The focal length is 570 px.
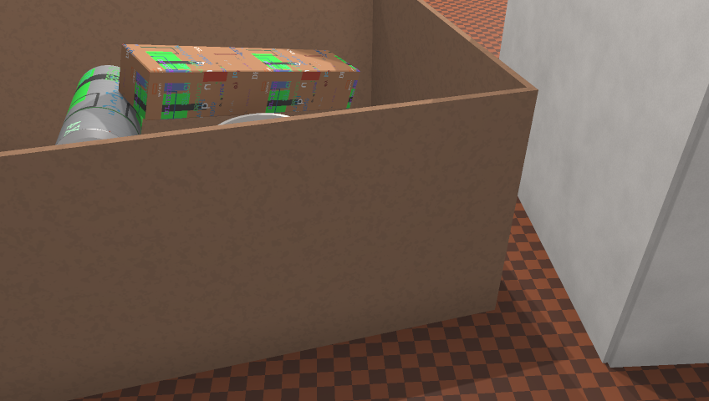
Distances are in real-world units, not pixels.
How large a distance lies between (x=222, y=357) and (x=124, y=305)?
2.96 inches

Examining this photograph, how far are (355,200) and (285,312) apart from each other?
0.089 metres

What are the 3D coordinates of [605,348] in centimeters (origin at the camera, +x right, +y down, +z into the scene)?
(16.1, 9.5, 36.6)

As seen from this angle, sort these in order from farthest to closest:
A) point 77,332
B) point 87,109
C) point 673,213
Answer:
1. point 87,109
2. point 77,332
3. point 673,213

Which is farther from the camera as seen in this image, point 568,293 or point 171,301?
point 568,293

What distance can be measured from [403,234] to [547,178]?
170 mm

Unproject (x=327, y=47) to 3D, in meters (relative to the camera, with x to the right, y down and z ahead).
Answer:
(-0.027, -0.155, 0.578)

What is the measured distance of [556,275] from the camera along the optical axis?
0.440 metres

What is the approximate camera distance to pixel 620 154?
34.0 centimetres

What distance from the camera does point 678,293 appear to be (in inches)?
13.09

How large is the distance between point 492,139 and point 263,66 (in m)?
0.215

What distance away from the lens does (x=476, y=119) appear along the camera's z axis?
312 mm

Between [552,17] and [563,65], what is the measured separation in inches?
1.76

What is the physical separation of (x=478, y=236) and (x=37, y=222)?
0.817 ft

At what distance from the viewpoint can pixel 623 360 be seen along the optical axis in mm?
365

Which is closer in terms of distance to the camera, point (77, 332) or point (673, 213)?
point (673, 213)

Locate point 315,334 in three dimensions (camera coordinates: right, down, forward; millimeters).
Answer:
(-25, 88, 375)

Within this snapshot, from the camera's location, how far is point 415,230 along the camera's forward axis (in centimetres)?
34.7

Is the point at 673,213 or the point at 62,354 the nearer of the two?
the point at 673,213

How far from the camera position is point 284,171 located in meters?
0.299

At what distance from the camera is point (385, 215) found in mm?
334

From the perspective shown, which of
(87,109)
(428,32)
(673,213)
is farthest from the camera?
(428,32)

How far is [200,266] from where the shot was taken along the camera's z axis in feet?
1.046
